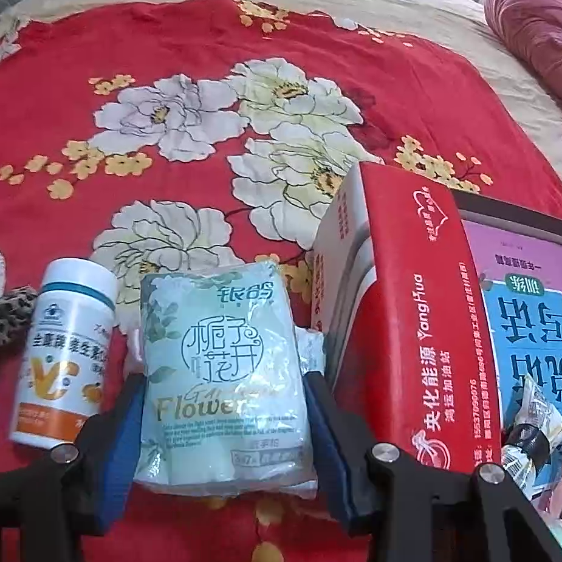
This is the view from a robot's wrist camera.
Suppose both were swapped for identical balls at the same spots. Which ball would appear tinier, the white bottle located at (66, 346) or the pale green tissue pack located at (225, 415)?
The white bottle.

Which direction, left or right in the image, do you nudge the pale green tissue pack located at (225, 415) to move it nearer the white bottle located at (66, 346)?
Left.

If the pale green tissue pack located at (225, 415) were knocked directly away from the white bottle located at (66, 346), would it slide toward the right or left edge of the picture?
Right.

